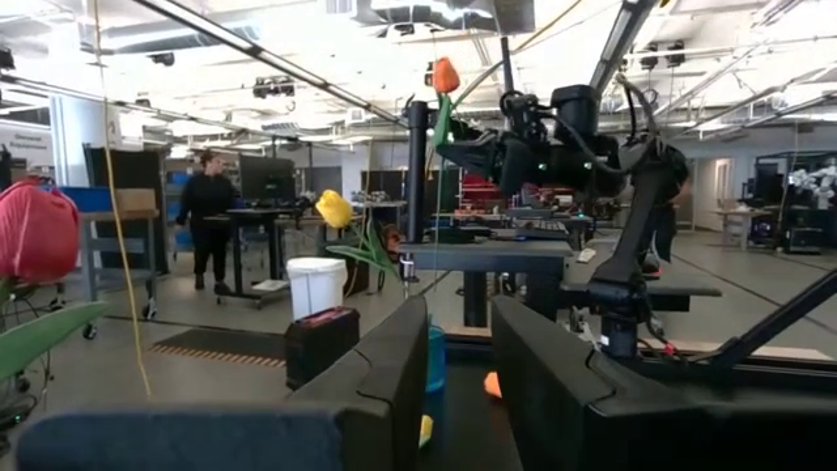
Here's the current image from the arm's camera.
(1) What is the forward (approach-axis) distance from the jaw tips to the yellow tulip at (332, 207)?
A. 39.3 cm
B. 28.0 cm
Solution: A
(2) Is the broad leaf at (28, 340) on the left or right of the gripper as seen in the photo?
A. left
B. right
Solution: A
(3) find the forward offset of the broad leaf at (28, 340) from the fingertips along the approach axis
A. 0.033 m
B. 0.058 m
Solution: B
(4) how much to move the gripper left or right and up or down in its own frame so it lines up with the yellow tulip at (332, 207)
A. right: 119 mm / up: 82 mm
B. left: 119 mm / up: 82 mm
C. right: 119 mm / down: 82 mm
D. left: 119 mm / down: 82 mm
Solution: D
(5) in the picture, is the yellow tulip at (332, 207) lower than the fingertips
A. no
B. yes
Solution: A
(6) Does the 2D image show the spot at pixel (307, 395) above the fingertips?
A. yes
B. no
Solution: B
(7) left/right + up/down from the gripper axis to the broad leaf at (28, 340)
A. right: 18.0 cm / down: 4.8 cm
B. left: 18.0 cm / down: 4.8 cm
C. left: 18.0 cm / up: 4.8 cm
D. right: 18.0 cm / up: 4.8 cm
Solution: B
